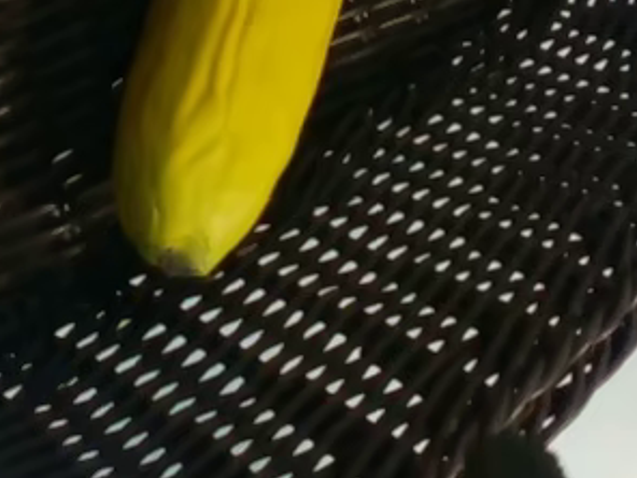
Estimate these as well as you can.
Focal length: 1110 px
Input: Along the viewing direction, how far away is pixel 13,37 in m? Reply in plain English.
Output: About 0.161 metres from the camera.
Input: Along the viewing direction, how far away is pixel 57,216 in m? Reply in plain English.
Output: About 0.172 metres from the camera.
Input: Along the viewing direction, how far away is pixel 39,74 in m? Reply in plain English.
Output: About 0.165 metres from the camera.
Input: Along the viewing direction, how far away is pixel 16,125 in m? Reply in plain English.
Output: About 0.164 metres from the camera.
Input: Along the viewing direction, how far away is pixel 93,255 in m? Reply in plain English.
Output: About 0.178 metres from the camera.
